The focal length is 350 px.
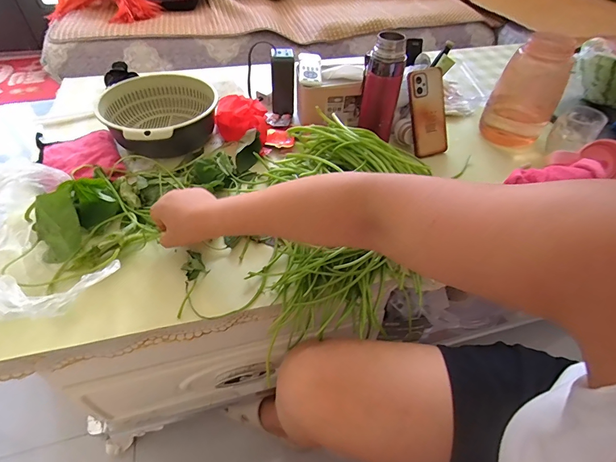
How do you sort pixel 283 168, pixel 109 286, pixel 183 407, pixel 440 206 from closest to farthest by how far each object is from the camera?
pixel 440 206 < pixel 109 286 < pixel 283 168 < pixel 183 407

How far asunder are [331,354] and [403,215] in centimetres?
20.0

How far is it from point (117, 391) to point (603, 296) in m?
0.676

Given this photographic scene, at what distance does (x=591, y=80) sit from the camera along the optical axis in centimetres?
87.1

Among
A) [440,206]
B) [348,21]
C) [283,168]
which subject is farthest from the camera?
[348,21]

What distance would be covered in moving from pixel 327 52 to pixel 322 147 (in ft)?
3.551

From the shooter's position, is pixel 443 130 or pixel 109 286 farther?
pixel 443 130

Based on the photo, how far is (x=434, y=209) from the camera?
310 millimetres

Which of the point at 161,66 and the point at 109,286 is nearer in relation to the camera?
the point at 109,286

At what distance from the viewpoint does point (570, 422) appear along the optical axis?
26.2cm

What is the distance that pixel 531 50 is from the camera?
64.6cm

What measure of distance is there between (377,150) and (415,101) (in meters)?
0.216

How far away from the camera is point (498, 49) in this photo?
3.620ft

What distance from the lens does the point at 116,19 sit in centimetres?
130.3

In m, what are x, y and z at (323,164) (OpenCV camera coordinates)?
(0.024, -0.104, 0.546)

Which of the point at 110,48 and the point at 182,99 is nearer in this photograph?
the point at 182,99

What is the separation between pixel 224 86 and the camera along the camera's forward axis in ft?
2.924

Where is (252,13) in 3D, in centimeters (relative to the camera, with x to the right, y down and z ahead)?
(-21.5, -84.2, 135.7)

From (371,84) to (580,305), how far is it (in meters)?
0.504

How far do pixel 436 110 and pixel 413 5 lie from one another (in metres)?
1.395

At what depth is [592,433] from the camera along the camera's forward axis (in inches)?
9.43

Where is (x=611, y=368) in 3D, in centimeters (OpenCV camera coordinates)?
(18.9, 8.6, 21.8)

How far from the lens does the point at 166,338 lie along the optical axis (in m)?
0.475
